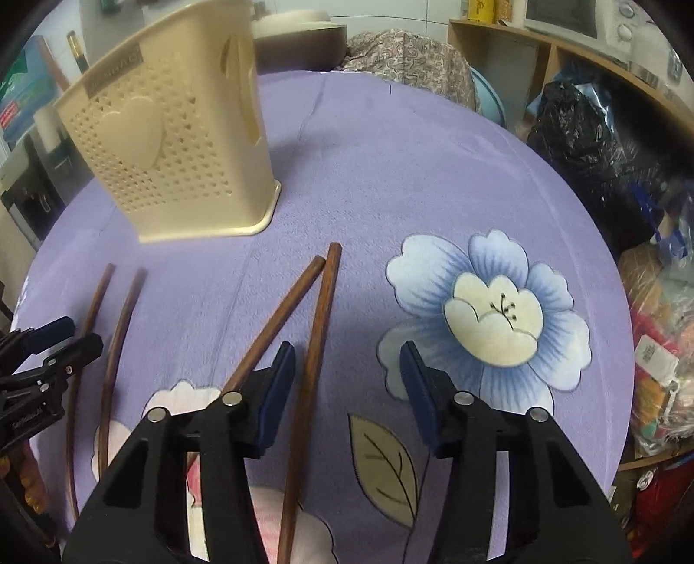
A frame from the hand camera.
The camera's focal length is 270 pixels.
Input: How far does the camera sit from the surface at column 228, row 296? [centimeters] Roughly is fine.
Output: 15
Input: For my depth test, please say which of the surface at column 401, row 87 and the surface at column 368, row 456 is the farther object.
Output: surface at column 401, row 87
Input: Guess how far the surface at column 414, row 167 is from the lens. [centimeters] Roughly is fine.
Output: 21
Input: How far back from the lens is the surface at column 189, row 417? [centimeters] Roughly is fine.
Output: 7
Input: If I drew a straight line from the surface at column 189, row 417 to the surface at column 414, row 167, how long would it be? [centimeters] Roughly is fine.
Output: 23
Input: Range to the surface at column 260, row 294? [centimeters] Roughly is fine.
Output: 15
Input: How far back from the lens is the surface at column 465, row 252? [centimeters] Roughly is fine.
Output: 16
